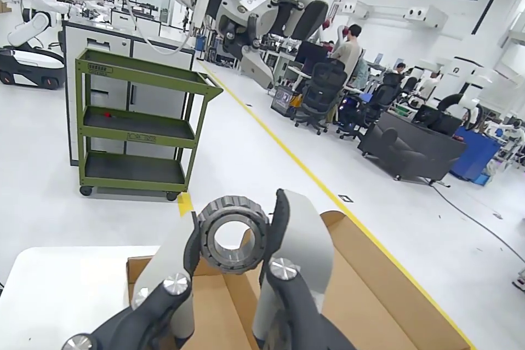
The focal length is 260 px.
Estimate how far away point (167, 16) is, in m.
4.65
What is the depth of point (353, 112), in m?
3.74
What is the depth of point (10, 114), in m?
2.00
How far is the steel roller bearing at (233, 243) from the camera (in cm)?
13.0
